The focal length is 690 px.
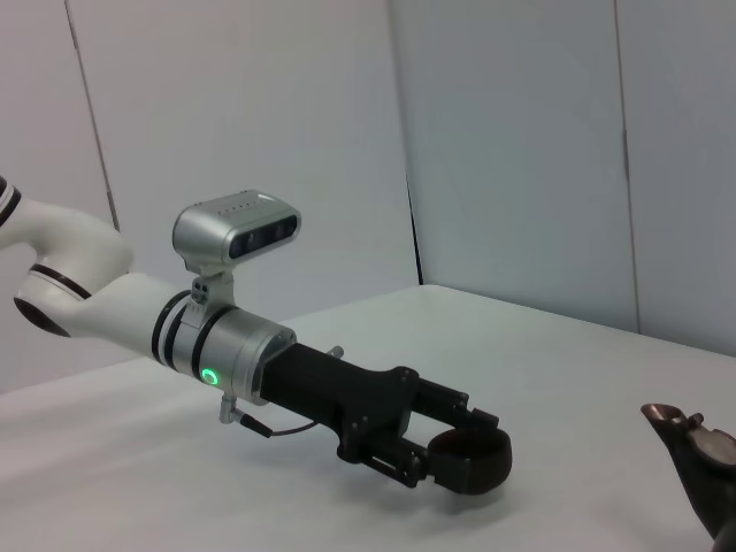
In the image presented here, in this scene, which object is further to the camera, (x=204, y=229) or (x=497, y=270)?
(x=497, y=270)

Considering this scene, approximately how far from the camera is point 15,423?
0.692 meters

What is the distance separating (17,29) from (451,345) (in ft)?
1.904

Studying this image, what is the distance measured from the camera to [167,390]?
0.731 meters

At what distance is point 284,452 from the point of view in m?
0.545

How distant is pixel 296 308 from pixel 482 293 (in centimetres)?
25.5

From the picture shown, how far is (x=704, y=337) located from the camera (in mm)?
643

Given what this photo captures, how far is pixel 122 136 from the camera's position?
0.823m

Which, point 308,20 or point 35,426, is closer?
point 35,426

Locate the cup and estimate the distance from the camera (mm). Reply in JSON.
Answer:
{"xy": [469, 460], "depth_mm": 400}

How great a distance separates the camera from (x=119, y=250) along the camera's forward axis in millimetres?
530

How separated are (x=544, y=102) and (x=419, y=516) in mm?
481

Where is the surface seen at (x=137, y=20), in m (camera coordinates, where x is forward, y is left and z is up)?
(0.811, 0.275, 0.297)

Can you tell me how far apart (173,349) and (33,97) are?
1.508ft

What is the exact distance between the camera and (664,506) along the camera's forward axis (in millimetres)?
409

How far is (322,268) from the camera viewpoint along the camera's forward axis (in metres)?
0.965

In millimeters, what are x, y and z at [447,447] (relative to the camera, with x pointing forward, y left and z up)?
(430, -44, -105)

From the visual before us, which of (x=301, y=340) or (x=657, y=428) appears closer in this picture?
(x=657, y=428)
